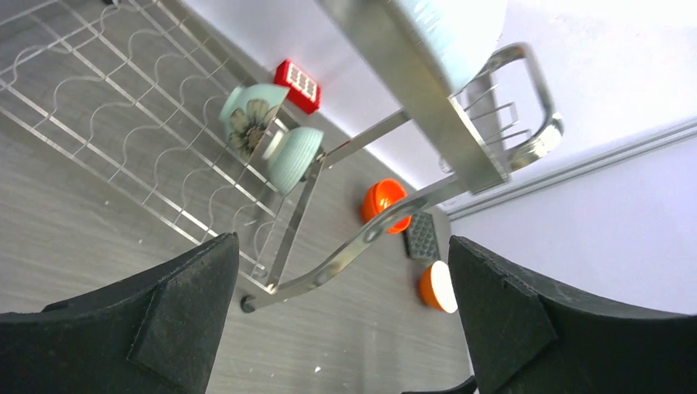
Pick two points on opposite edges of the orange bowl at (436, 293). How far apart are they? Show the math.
True size ≈ 9.7 cm
Edges: (430, 266), (440, 310)
Size in pixels = √((440 - 430)² + (310 - 266)²) = 45 px
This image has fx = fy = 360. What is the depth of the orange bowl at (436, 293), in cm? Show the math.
Depth = focal length × true size / size in pixels = 360 × 9.7 / 45 = 77.6 cm
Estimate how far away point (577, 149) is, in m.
0.864
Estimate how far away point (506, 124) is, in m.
0.813
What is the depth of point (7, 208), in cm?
32.9
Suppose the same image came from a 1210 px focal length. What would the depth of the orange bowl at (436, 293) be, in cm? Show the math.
Depth = focal length × true size / size in pixels = 1210 × 9.7 / 45 = 260.8 cm
